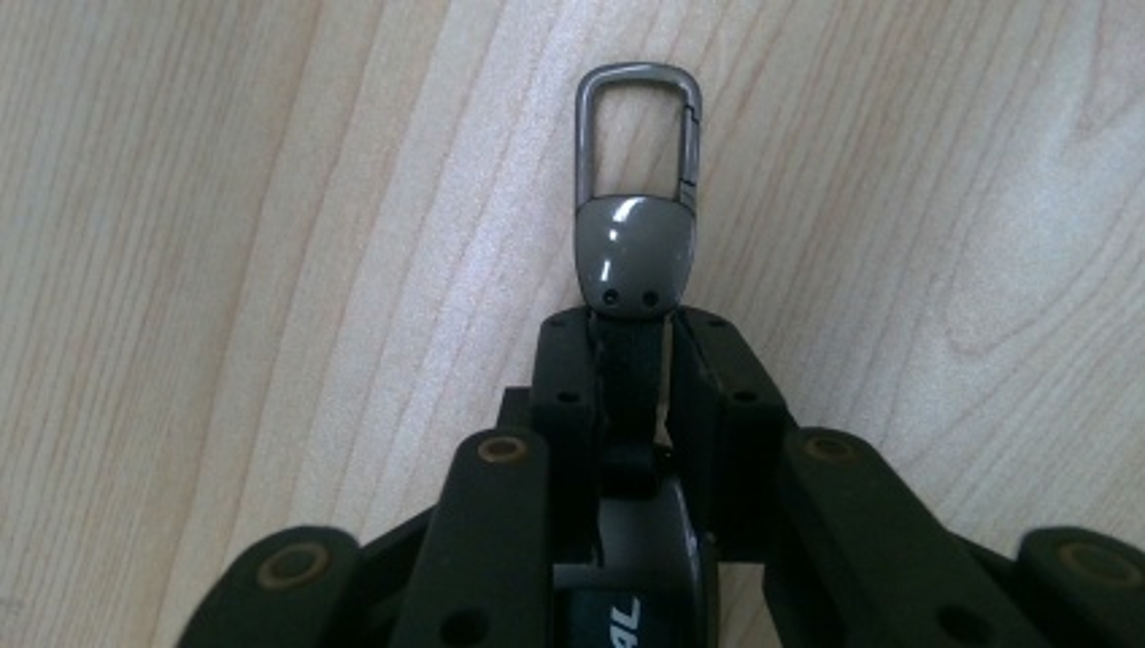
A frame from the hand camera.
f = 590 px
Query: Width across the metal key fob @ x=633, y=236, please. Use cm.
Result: About 2.0 cm
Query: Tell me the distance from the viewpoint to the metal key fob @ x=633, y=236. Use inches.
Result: About 3.3 in
